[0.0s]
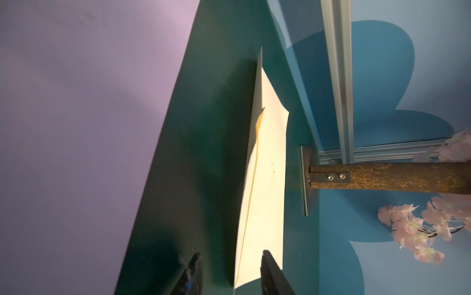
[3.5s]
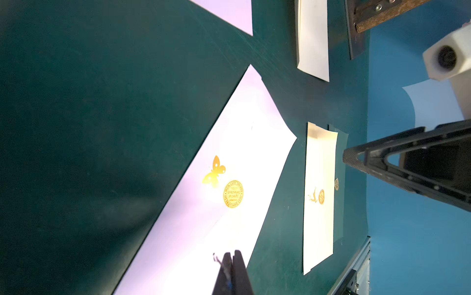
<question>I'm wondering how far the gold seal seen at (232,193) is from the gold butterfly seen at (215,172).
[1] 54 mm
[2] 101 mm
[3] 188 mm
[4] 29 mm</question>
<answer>4</answer>
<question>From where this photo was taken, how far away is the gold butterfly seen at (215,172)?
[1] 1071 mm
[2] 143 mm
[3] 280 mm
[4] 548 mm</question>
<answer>2</answer>
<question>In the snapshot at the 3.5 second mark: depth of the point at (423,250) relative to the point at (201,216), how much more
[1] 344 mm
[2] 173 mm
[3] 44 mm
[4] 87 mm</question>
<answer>1</answer>
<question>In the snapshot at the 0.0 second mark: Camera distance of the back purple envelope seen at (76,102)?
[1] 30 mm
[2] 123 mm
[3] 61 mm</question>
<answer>3</answer>
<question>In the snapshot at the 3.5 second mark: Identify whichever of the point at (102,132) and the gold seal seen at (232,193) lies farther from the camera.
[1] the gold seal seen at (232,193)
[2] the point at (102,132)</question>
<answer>1</answer>
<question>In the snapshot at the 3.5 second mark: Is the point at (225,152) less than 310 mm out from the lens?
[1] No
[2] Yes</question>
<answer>2</answer>
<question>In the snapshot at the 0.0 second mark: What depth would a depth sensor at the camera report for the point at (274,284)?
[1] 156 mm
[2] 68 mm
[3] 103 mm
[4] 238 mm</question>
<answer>2</answer>
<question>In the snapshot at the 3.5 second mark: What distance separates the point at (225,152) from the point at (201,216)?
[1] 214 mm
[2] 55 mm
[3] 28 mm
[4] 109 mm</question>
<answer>2</answer>
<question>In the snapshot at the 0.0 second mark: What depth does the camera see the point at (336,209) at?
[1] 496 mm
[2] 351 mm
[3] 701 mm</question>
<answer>1</answer>
